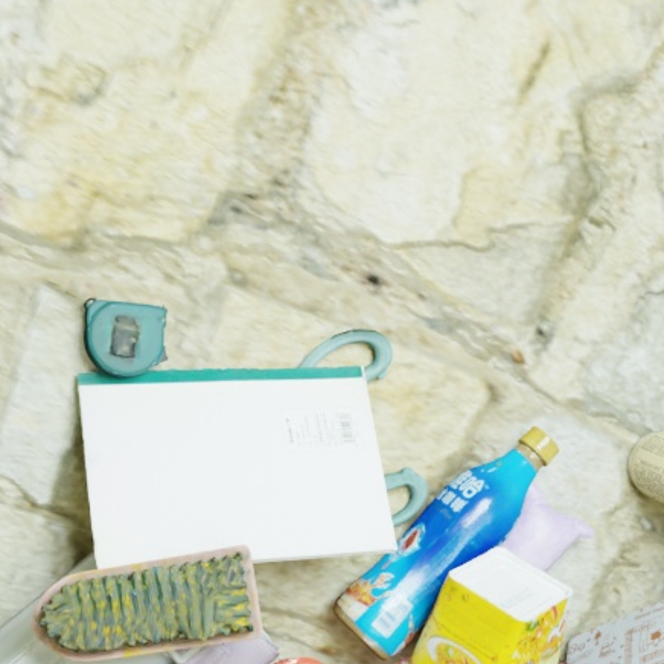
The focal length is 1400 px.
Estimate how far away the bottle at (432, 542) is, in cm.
110.2
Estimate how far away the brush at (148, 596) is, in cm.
91.7
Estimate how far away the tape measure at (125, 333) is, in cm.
96.6
